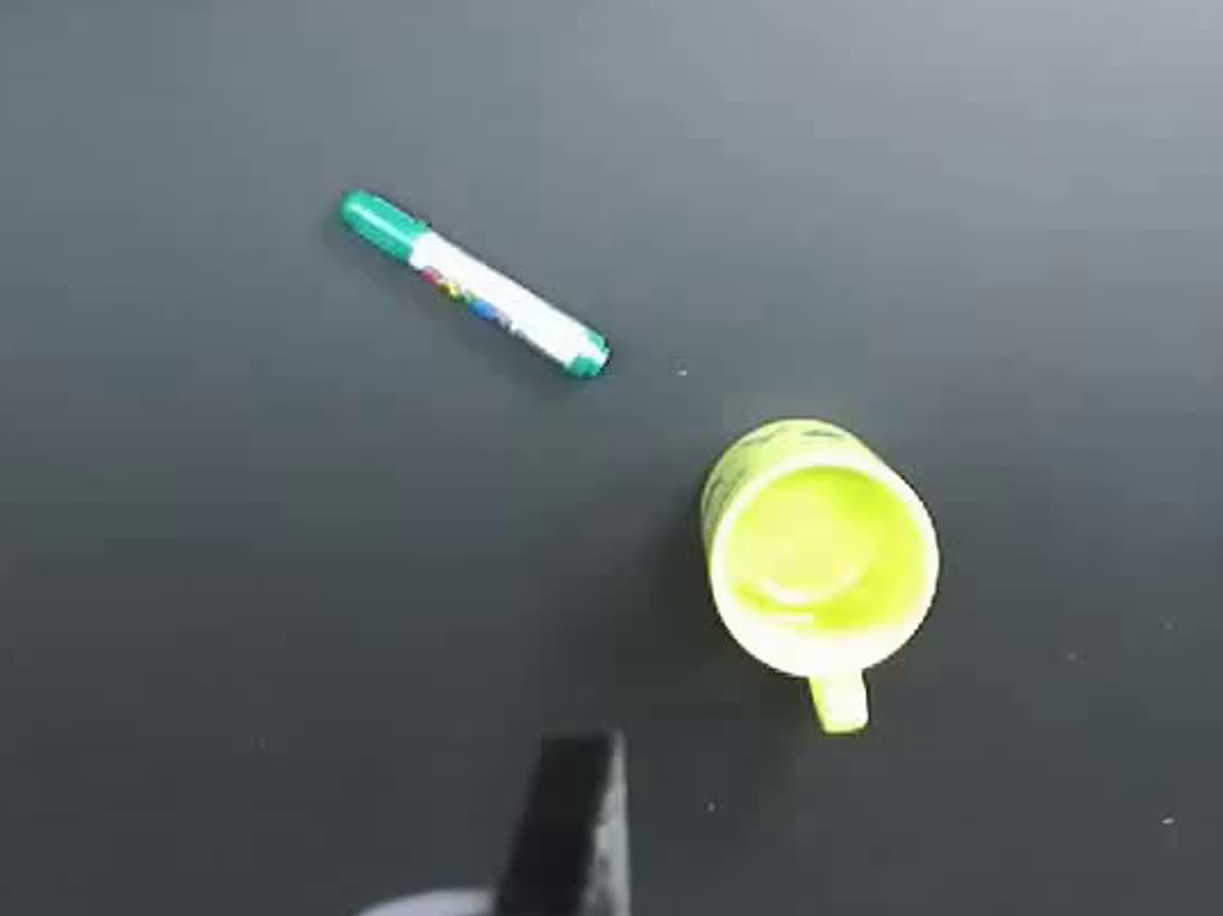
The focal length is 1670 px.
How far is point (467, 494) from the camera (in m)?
0.702
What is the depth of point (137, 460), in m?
0.684
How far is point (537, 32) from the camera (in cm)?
65.7
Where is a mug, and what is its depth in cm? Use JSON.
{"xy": [826, 558], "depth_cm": 71.4}
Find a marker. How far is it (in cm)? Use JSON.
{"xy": [476, 280], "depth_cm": 66.5}
